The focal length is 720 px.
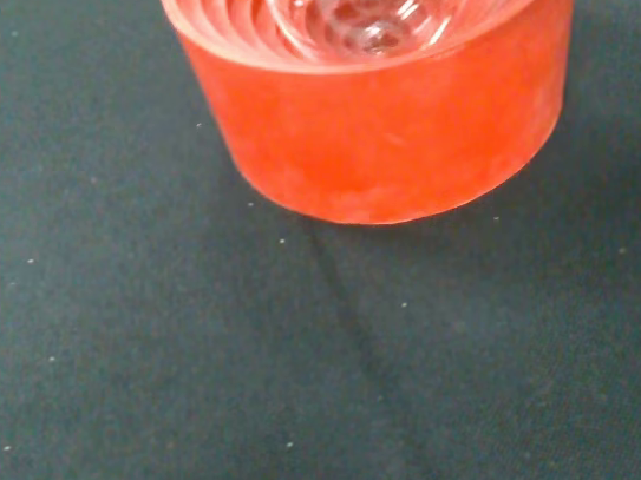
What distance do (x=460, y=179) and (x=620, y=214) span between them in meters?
0.036

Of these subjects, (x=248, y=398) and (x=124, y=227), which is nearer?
(x=248, y=398)

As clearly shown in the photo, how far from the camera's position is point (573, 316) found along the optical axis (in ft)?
0.498

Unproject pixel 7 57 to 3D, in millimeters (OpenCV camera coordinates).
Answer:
(-106, -62, 244)

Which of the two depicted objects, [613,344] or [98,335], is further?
[98,335]

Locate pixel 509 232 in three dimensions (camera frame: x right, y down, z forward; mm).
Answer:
(43, -2, 166)

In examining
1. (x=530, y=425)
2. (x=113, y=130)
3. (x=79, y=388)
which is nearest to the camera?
(x=530, y=425)

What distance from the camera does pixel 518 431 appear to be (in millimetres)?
141

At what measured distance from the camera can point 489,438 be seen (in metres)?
0.141

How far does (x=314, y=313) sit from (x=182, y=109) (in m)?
0.084

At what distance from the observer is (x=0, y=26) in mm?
256

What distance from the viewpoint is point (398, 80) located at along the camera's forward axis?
13.7cm

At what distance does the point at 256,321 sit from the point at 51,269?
0.197 feet

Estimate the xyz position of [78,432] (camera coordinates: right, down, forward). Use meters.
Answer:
(-0.053, 0.042, 0.158)

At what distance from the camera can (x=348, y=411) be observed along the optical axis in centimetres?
14.9

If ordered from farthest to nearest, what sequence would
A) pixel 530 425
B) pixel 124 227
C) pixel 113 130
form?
pixel 113 130 → pixel 124 227 → pixel 530 425

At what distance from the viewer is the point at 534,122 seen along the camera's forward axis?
16.6 centimetres

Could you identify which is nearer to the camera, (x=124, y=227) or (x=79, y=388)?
(x=79, y=388)

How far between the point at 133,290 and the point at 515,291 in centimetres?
9.0

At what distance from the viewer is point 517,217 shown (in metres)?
0.168

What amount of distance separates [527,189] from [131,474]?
109 mm

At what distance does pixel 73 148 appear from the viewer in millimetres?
212

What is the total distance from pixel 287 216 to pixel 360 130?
0.137ft
